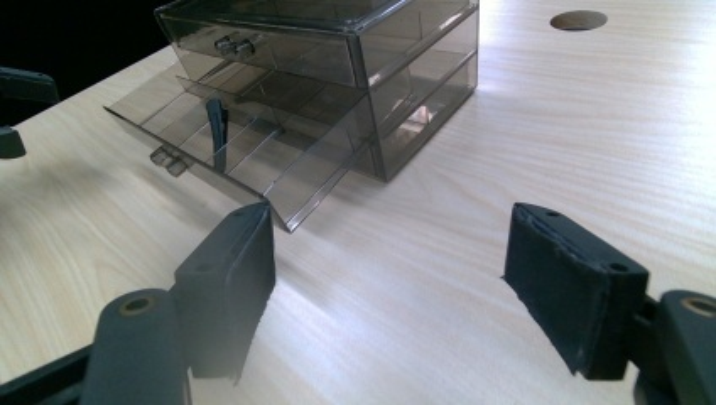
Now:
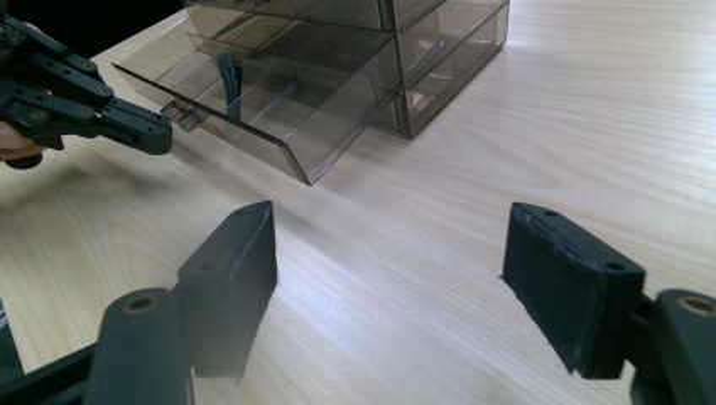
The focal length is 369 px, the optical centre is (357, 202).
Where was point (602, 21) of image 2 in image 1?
[564, 68]
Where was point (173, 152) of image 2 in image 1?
[161, 191]
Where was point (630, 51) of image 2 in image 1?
[588, 98]
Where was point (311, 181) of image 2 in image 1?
[291, 229]
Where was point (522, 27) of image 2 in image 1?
[492, 72]
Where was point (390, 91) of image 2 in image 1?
[366, 141]
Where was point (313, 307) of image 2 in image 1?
[292, 350]
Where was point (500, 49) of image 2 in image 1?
[472, 93]
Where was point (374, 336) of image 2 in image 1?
[348, 378]
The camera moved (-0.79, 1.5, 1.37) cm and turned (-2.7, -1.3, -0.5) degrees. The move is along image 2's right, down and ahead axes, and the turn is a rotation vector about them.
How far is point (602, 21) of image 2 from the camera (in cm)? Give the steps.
Same point in image 1: (564, 68)
Lens distortion: small
With the camera's turn undone = (564, 68) rotated by (2.7, 1.3, 0.5) degrees = (580, 48)
Disparity in y = 48 - 21 = 27 px
Pixels from centre = 48 - 202 = -154 px
Depth = (focal length * move down - pixels from centre * move ahead) / disparity = (369 * 1.5 - (-154) * 1.37) / 27 = (553.5 - (-210.98)) / 27 = 764.48 / 27 = 28.3 cm
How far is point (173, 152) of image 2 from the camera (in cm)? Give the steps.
Same point in image 1: (161, 191)
Lens distortion: small
With the camera's turn undone = (161, 191) rotated by (2.7, 1.3, 0.5) degrees = (171, 172)
Disparity in y = 172 - 152 = 20 px
Pixels from centre = 172 - 202 = -30 px
Depth = (focal length * move down - pixels from centre * move ahead) / disparity = (369 * 1.5 - (-30) * 1.37) / 20 = (553.5 - (-41.1)) / 20 = 594.6 / 20 = 29.7 cm
